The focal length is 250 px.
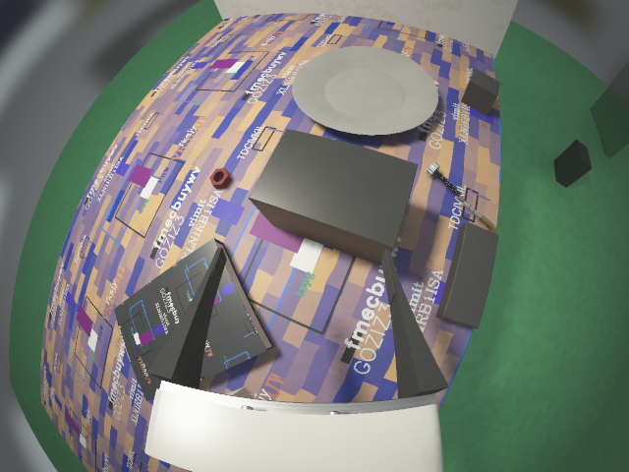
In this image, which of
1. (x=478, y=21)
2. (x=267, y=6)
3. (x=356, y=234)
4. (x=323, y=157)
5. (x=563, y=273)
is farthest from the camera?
(x=563, y=273)

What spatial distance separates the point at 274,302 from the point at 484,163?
1.100 feet

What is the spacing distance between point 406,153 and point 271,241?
0.208 meters

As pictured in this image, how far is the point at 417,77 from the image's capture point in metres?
0.319

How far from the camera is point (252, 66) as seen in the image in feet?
1.309

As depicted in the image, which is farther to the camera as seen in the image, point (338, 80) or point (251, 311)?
point (338, 80)

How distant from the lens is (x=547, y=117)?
1.298m

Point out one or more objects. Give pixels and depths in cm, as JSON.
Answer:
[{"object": "box", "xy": [335, 194], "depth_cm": 20.4}, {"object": "block", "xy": [469, 276], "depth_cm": 22.3}, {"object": "book", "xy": [167, 306], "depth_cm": 25.5}, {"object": "bolt", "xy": [434, 172], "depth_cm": 27.3}, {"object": "plug", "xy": [481, 217], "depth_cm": 25.4}, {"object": "plate", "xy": [365, 90], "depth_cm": 33.4}]

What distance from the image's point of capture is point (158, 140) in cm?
37.7

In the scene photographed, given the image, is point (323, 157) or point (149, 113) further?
point (149, 113)

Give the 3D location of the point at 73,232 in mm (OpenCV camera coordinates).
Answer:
(-538, -8, 359)

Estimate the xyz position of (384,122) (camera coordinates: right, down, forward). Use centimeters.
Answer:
(9.7, -15.7, 30.5)

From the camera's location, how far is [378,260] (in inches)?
9.49

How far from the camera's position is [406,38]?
37.8cm

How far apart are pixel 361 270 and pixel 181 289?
21.1cm

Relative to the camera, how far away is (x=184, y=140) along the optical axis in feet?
1.189

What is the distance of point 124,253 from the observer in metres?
0.317

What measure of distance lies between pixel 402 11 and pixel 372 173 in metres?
0.504
